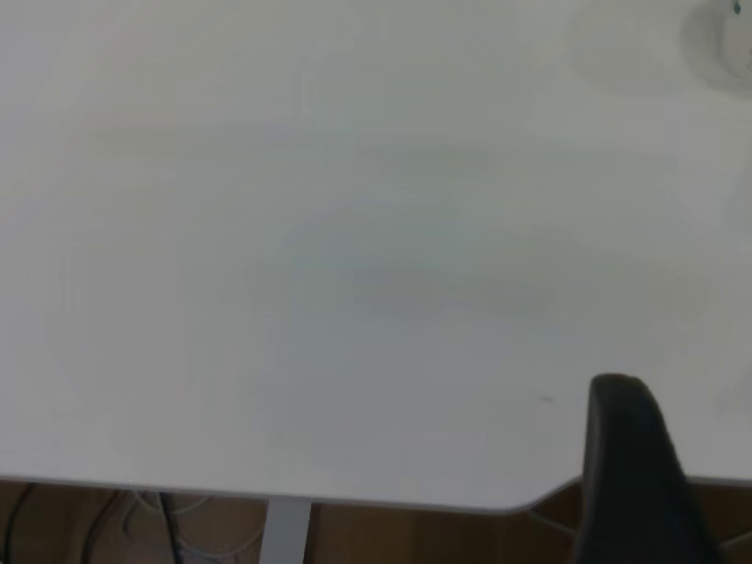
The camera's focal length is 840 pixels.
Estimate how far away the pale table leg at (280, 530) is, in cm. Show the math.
True span ≈ 6.1 cm
Edge pixels: (264, 529), (307, 534)
Apparent span = √((307 - 264)² + (534 - 529)²) = 43 px
Distance from the camera = focal length × true span / apparent span = 840 × 6.1 / 43 = 119.2 cm
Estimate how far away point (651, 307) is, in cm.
48.7
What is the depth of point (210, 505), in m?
1.240
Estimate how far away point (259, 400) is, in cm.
46.5
